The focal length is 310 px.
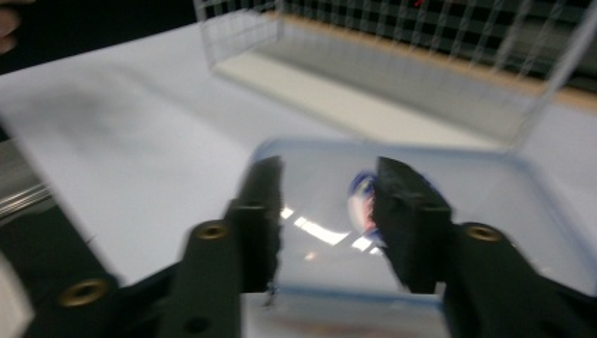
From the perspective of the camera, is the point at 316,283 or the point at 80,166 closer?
the point at 316,283

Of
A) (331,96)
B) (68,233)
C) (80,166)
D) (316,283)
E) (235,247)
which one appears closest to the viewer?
(235,247)

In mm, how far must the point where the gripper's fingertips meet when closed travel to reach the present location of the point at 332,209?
158

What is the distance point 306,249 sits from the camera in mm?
235

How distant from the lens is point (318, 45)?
1.704 feet

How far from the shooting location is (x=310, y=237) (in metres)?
0.244

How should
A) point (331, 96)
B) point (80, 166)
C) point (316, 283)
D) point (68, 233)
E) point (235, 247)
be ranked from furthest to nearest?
point (331, 96)
point (80, 166)
point (68, 233)
point (316, 283)
point (235, 247)

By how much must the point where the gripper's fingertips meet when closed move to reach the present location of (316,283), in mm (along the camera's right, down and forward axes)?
(4, 74, 102)

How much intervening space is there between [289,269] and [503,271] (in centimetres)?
17.9

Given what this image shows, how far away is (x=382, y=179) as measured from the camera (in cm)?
9.6

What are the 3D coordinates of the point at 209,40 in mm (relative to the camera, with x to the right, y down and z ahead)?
(-167, -241, 573)

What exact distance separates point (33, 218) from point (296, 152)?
9.42 inches

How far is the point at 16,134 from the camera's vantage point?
0.348 meters

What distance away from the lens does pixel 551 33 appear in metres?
0.414

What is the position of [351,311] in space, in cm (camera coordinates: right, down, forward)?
(3.5, 9.4, 20.0)

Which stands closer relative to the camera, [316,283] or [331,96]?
[316,283]

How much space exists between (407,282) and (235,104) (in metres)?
0.355

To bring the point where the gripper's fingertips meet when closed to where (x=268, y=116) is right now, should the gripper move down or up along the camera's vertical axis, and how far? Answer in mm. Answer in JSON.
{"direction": "up", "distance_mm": 71}

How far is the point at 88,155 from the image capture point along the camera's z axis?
32.1cm

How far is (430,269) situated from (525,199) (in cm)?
25.9

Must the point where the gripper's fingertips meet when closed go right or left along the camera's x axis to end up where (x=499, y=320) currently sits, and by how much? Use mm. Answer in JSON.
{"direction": "right", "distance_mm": 23}

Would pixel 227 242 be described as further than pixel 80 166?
No

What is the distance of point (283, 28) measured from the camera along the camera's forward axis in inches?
21.83

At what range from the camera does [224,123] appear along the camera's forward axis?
366 mm

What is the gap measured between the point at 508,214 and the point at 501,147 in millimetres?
85

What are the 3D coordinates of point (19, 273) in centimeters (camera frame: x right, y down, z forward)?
(-20.0, 7.6, 21.8)

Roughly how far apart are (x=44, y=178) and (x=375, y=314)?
0.324 metres
